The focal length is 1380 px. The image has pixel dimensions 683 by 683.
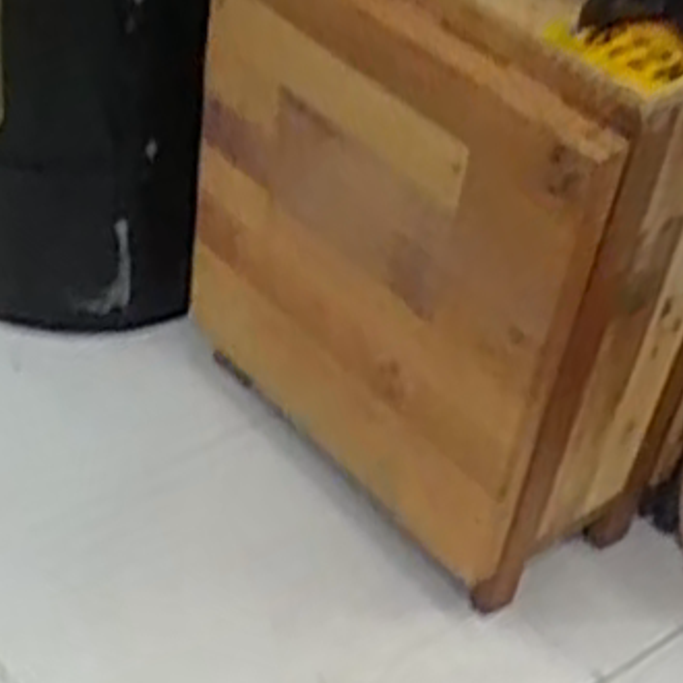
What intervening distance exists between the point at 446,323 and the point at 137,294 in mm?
656

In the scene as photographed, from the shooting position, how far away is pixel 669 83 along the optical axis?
51.22 inches

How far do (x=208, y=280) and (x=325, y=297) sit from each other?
15.8 cm

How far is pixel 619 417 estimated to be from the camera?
1.633 meters

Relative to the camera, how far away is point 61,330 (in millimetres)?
1982

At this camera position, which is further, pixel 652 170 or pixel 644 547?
pixel 644 547

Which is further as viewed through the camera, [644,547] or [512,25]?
[644,547]

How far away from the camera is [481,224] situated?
1.417 m

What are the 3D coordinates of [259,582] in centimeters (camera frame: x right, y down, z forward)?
(-10.0, 29.6, 168.2)

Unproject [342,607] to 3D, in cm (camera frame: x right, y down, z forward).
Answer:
(0.2, 32.7, 168.9)

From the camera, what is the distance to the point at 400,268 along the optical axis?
1479mm

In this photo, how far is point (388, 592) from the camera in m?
1.721

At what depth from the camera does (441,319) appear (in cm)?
146.6

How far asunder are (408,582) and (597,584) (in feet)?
0.804

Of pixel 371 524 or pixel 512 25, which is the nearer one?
pixel 512 25

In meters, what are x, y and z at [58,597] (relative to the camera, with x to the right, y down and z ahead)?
(-0.353, 0.319, 1.692)

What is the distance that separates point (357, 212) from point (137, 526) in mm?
522

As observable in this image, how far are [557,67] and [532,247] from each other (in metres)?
0.169

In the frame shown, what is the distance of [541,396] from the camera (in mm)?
1501

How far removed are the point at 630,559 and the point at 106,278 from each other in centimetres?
80.5

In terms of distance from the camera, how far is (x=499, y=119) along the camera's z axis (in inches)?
53.61
